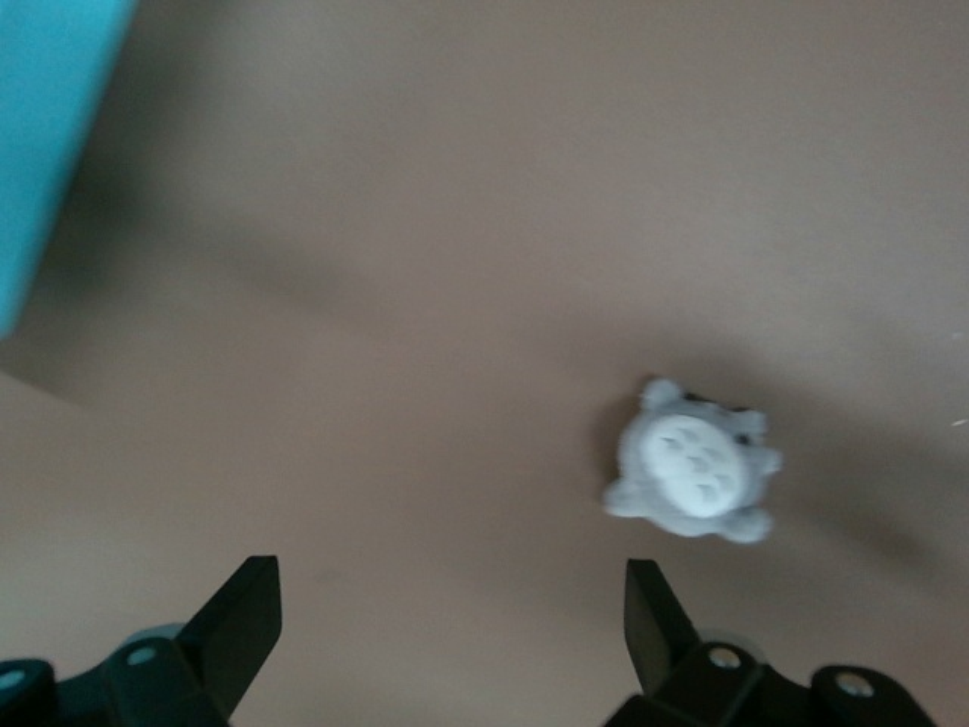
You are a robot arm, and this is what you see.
(1) Seen from the wrist camera, is moving the blue bin at (x=47, y=137) toward the plush toy at (x=694, y=479) a move to the right or to the left?
Solution: right
(2) If someone slid the blue bin at (x=47, y=137) over to the plush toy at (x=694, y=479), would it travel up or down in the frame?
Solution: down
(3) If the camera-carrying gripper advances 0.1 m, do the fingertips travel past the point even with the plush toy at (x=694, y=479)?
Solution: No
